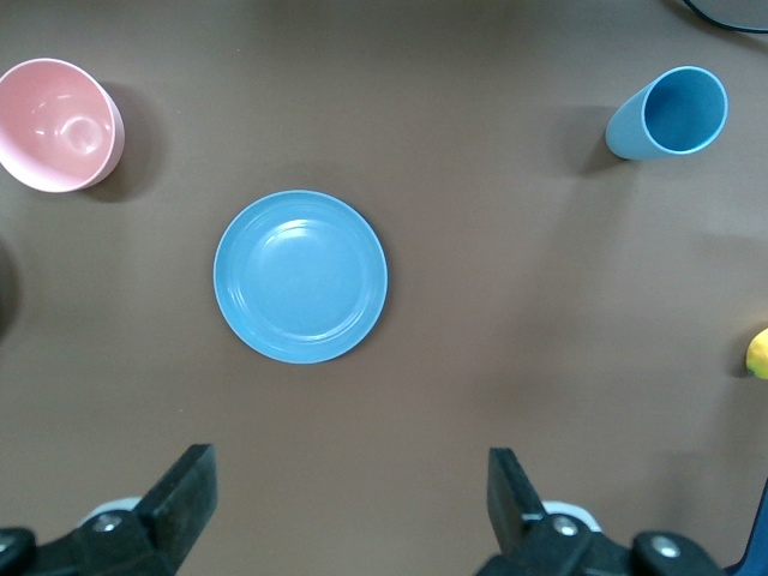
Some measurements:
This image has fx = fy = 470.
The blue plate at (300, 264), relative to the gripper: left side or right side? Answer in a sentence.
In the photo, the blue plate at (300, 264) is found to the left of the gripper.
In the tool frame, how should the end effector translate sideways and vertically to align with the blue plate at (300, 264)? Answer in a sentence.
The alignment correction needed for the blue plate at (300, 264) in the end effector's frame is 8.7 cm left and 4.5 cm up.
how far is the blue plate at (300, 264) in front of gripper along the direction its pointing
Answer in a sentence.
Projected onto the approach axis, the distance from the fingertips to the blue plate at (300, 264) comes to 39.2 cm.
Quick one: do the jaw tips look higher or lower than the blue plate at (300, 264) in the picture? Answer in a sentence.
The jaw tips are lower in the picture.
